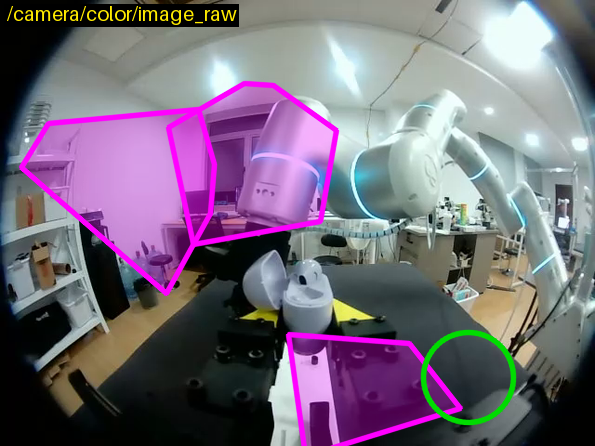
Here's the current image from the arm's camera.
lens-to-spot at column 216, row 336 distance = 1 ft
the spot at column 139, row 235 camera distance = 6 ft
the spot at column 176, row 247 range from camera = 8 ft
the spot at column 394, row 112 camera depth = 8 ft
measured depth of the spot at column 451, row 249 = 4 ft
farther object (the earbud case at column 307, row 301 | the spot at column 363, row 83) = the spot at column 363, row 83
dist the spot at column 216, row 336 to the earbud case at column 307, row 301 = 1 ft
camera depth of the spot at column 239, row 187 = 8 ft
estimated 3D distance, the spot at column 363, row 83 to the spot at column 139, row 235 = 11 ft
